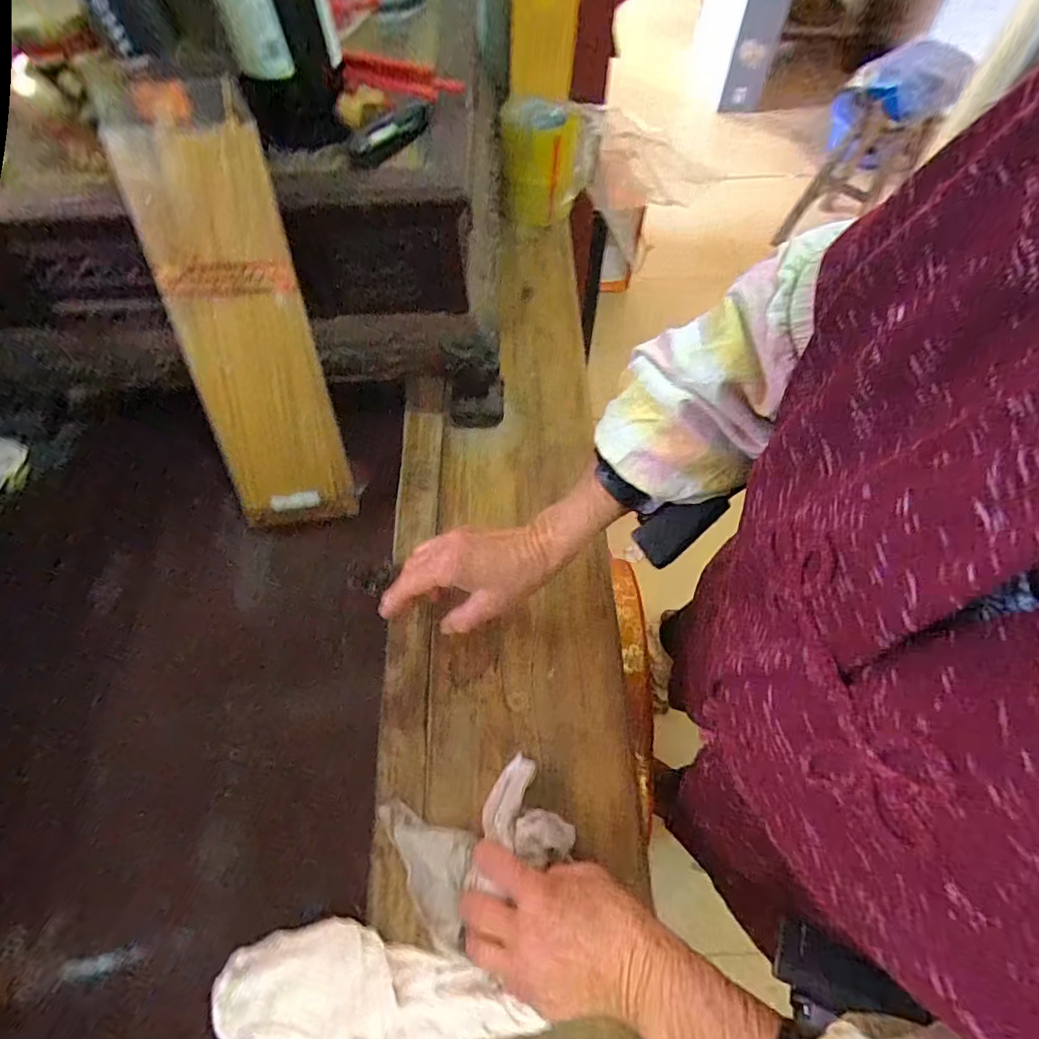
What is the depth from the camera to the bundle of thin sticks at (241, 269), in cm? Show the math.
Opposite edges: (157, 74), (307, 523)
Actual size parallel to the image plane ≈ 39.0 cm
Size in pixels = √((307 − 157)² + (523 − 74)²) = 473 px
Focal length ≈ 540 px
Depth = focal length × actual size ÷ size in pixels = 540 × 39.0 ÷ 473 = 44.5 cm
